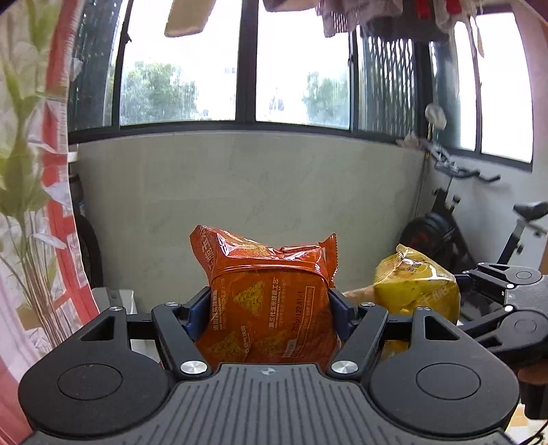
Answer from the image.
range to the spot at pixel (168, 211) ... 1.22 metres
the spot at pixel (292, 418) camera distance ... 0.04 metres
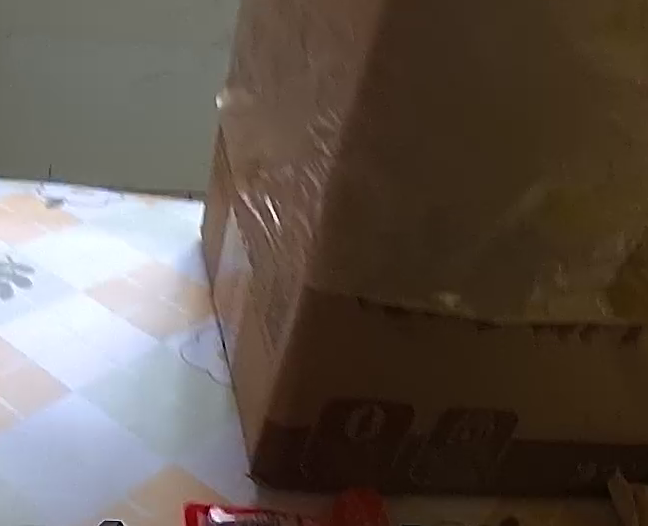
range to the spot at pixel (441, 98) ... 0.20 metres
the spot at pixel (184, 436) camera distance ... 0.29 metres
